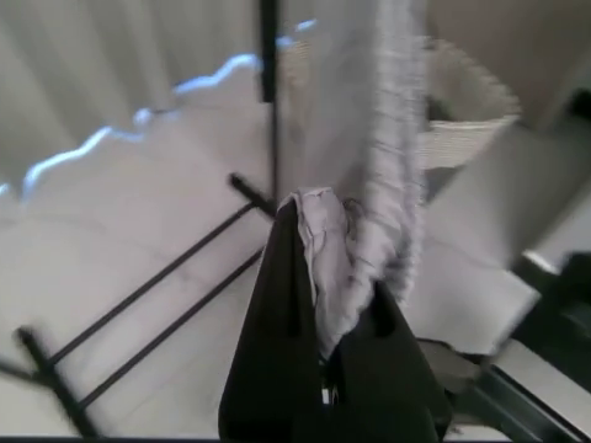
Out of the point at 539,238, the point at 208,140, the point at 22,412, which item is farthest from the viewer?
the point at 208,140

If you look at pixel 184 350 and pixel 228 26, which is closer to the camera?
pixel 184 350

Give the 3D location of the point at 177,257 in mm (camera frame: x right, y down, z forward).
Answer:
(-332, 104, 1115)

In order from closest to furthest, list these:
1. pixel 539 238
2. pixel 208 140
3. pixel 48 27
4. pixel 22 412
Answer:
1. pixel 22 412
2. pixel 48 27
3. pixel 539 238
4. pixel 208 140

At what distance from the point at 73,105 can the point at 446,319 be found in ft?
4.138

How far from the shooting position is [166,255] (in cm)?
112.0

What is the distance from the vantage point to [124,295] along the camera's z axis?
3.435 feet

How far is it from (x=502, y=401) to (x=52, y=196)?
1284mm

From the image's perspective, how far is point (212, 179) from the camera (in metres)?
1.278

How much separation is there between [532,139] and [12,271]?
1.710 metres

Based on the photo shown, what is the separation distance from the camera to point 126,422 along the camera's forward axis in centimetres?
88.3

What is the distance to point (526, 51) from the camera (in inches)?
51.92

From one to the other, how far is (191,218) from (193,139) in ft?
1.084

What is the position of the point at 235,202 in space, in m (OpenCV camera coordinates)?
(-0.183, -0.059, 1.229)

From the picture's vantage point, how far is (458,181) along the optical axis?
1.308m

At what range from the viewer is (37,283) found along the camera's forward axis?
3.453ft

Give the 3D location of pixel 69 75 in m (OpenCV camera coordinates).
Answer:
(-0.669, -0.434, 1.140)

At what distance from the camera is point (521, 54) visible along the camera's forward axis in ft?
4.371

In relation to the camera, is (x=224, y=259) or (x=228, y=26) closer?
(x=224, y=259)

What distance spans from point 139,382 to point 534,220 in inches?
47.47

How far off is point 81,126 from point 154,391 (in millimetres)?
876

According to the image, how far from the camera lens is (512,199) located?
1.273m
